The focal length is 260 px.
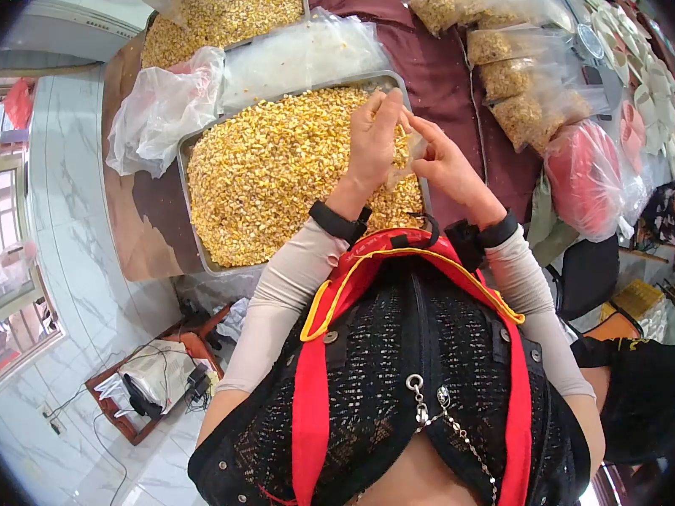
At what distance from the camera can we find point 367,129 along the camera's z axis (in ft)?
0.803

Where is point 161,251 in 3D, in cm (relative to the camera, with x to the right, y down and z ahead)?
(-55.5, -0.2, 67.9)

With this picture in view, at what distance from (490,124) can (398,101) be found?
0.462 meters

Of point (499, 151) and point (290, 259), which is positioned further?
point (499, 151)

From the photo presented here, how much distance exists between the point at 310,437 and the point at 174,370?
4.058 ft

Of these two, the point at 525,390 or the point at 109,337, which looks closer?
the point at 525,390

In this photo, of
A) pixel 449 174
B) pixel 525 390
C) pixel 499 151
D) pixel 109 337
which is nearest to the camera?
pixel 525 390

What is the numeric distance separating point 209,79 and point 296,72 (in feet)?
0.745

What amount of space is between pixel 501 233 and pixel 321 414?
0.888 feet

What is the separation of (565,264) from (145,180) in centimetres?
165.1

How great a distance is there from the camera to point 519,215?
543mm

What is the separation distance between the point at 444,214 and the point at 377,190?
17.8 centimetres

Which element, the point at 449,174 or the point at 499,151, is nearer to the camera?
the point at 449,174

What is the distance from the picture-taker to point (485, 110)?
1.629 ft

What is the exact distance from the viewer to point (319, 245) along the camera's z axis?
0.978ft

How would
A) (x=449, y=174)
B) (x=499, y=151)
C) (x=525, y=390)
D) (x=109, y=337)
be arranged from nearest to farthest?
(x=525, y=390), (x=449, y=174), (x=499, y=151), (x=109, y=337)

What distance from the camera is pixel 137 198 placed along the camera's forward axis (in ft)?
2.150

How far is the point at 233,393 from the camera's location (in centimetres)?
19.0

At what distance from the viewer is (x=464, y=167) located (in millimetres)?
267

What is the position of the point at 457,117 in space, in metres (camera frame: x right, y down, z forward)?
(0.282, -0.318, 0.500)

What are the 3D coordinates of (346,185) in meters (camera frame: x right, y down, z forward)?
(0.009, -0.073, 0.271)

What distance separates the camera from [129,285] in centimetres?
116.1

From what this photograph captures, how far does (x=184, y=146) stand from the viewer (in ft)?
1.880
